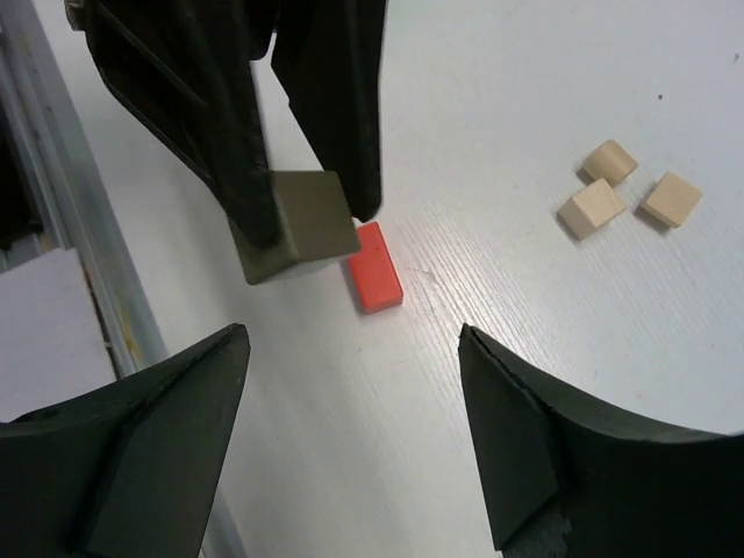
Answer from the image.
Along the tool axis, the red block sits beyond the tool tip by five inches.
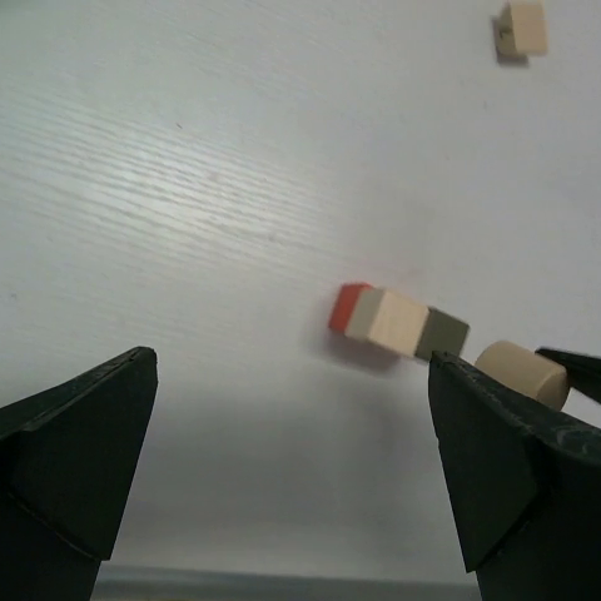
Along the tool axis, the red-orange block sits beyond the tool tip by four inches.
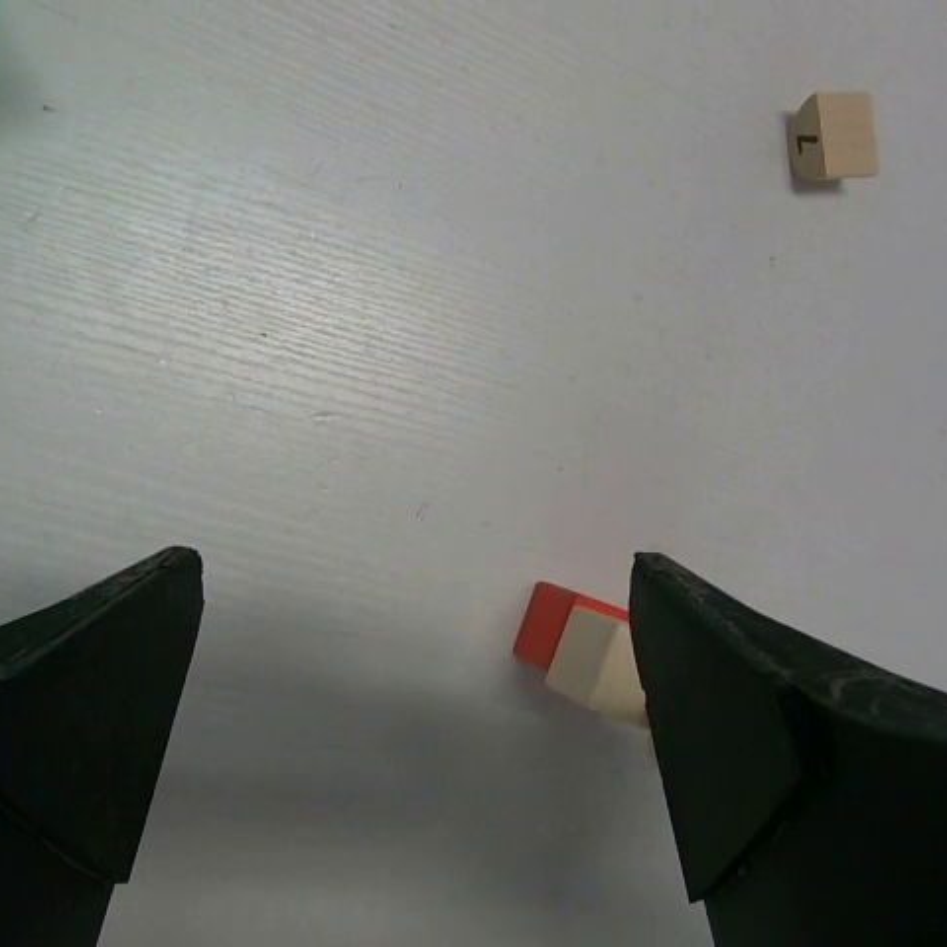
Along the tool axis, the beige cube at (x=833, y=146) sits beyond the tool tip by nine inches.
